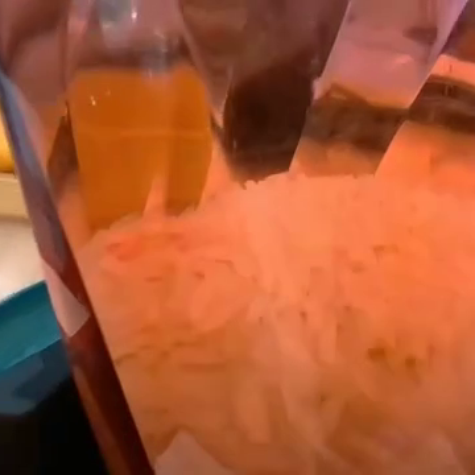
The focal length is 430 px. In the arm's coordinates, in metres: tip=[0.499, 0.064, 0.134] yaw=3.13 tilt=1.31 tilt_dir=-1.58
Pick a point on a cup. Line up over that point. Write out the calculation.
Cup: pixel (300, 265)
Where the gripper would land: below the picture
Offset right in the picture ≈ -0.002 m
Offset up in the picture ≈ -0.030 m, after correcting for the viewing angle (in raw pixels, the point is above the landing spot)
Picture right, in the arm's axes = (cos(yaw), sin(yaw)) = (cos(3.13), sin(3.13)) = (-1.000, 0.012)
Picture up, in the arm's axes = (-sin(yaw), cos(yaw)) = (-0.012, -1.000)
Move = offset right * picture right + offset up * picture up = -0.002 * (-1.000, 0.012) + (-0.030) * (-0.012, -1.000) = (0.002, 0.030) m
Target = tip + move = (0.499, 0.064) + (0.002, 0.030) = (0.501, 0.094) m
Length of the move = sqrt(0.002^2 + 0.030^2) = 0.030 m
Already lined up (within 0.02 m)? 0.030 >= 0.02, so no
